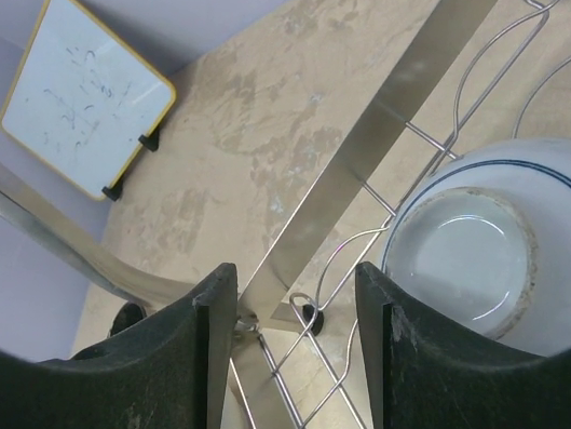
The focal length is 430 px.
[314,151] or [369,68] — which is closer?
[369,68]

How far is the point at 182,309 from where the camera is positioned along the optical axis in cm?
9.9

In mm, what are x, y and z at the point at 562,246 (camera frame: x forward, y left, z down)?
(105, -71, 8)

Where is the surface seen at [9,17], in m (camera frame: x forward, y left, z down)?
(0.690, 0.441, -0.313)

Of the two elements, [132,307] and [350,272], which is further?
[132,307]

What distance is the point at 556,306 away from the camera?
10.2cm

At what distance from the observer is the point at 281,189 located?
38.6cm

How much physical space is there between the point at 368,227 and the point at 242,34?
1.213 ft

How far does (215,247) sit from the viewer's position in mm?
453

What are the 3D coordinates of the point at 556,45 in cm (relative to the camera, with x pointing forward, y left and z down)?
(22.3, -14.6, -9.0)

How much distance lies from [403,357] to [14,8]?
31.47 inches

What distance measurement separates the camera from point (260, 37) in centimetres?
50.4

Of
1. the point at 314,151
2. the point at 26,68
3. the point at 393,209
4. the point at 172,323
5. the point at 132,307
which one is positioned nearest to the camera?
the point at 172,323

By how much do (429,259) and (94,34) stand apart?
630 mm

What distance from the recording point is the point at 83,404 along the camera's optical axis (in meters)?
0.050

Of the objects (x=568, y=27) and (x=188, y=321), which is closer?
(x=188, y=321)

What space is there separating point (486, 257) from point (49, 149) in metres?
0.795

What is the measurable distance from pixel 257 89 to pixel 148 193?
0.928ft

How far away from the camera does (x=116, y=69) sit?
0.631 metres

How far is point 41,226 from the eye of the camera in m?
0.183

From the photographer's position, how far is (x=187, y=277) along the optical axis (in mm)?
485

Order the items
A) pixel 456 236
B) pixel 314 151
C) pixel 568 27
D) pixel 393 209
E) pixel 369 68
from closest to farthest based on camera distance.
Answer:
pixel 456 236 → pixel 568 27 → pixel 393 209 → pixel 369 68 → pixel 314 151

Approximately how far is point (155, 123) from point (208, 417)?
62.7 centimetres
